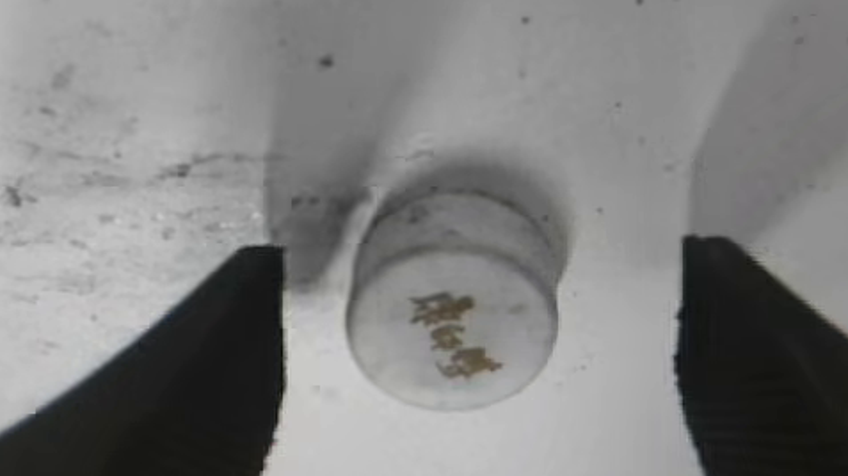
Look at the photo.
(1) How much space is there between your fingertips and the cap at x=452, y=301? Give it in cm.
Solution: 1.0 centimetres.
